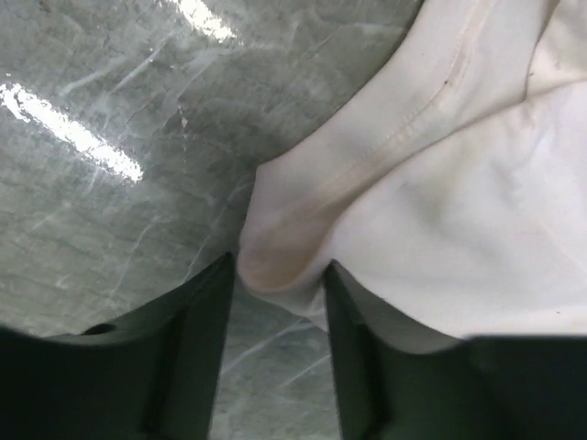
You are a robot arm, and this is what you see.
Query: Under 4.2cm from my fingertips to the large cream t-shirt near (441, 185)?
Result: Nope
